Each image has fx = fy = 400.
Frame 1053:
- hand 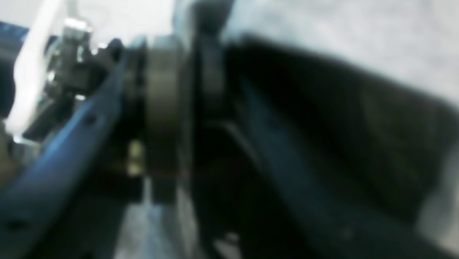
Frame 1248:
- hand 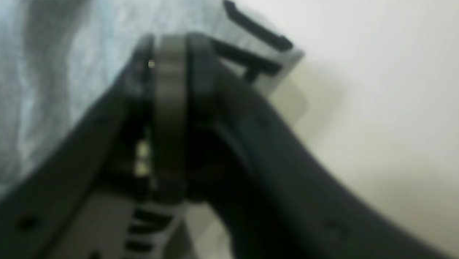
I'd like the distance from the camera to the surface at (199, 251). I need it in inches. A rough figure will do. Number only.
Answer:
8
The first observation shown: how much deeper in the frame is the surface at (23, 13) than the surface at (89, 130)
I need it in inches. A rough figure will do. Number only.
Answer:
12
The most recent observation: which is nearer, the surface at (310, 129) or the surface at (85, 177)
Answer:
surface at (85, 177)
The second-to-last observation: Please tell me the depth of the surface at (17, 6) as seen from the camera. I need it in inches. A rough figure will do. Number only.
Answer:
16
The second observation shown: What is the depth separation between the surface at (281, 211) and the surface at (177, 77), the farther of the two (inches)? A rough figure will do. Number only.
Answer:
1
